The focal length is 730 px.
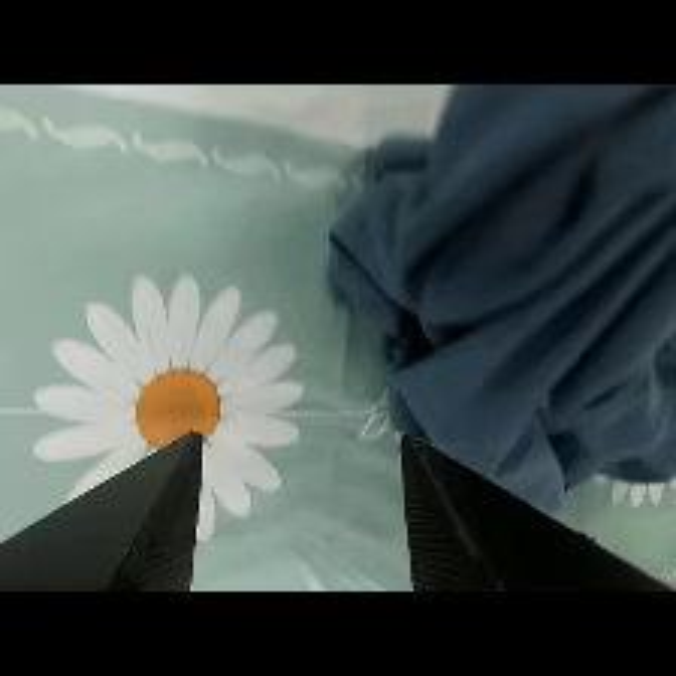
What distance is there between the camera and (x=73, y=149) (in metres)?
0.28

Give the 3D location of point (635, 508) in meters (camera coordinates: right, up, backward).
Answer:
(0.203, -0.101, -0.459)

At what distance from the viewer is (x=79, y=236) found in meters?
0.29

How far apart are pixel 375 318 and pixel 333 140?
8.6cm

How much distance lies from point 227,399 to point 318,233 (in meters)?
0.09

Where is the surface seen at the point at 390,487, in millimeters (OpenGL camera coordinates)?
(38, -70, -368)

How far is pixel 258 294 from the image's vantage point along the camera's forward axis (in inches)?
12.77

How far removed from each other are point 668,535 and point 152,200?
395 mm

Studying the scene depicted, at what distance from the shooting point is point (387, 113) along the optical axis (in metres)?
0.35

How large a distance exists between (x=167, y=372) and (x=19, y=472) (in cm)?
7.0

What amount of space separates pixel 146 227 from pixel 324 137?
3.75 inches

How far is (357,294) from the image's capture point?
34.3cm

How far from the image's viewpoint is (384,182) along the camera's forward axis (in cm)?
34.2

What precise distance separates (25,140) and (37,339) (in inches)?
2.99

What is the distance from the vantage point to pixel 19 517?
0.941ft

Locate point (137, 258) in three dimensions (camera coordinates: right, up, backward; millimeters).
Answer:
(-73, 38, -297)

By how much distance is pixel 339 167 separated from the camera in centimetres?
34.0

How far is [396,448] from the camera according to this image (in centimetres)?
36.8
